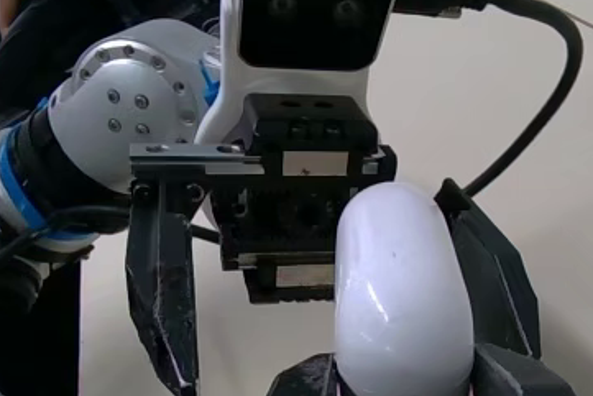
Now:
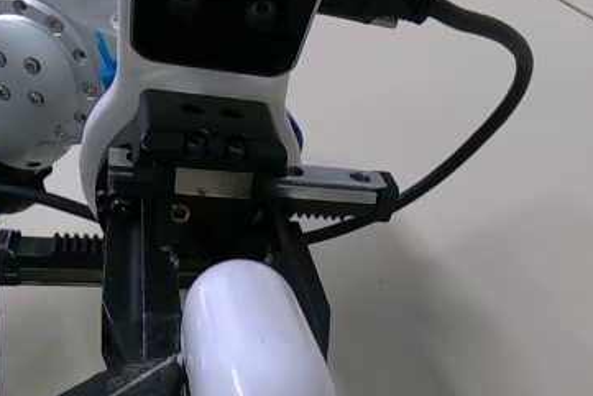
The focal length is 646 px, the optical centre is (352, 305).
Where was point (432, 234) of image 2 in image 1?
hidden
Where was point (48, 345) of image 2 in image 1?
[136, 354]
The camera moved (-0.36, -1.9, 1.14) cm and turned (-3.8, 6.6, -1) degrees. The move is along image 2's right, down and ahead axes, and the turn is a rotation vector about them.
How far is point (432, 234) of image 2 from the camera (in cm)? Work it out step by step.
Same point in image 1: hidden, so can't triangulate
Depth by eye: about 30.3 cm
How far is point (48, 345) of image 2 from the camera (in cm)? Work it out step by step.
Same point in image 1: (136, 354)
Lens distortion: small
Corrected for the turn = (136, 354) rotated by (3.8, -6.6, 1) degrees = (50, 308)
Parallax in y = 308 - 345 = -37 px
Pixels from centre = 308 - 305 = 3 px
Depth = (focal length * move down - pixels from centre * move ahead) / parallax = (646 * (-1.9) - 3 * 1.14) / (-37) = (-1227.4 - 3.42) / (-37) = -1230.82 / (-37) = 33.3 cm
